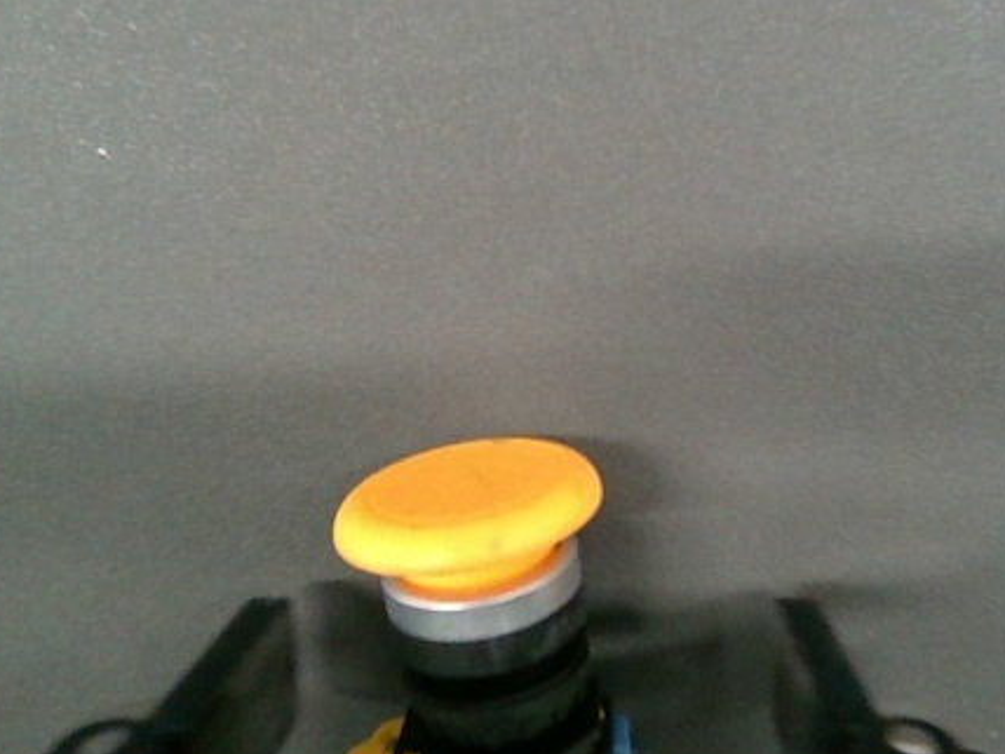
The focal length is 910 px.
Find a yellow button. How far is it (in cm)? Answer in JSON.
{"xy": [461, 520], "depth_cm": 13.0}
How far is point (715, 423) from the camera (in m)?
0.149
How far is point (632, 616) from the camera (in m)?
0.155
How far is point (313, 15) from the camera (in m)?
0.141
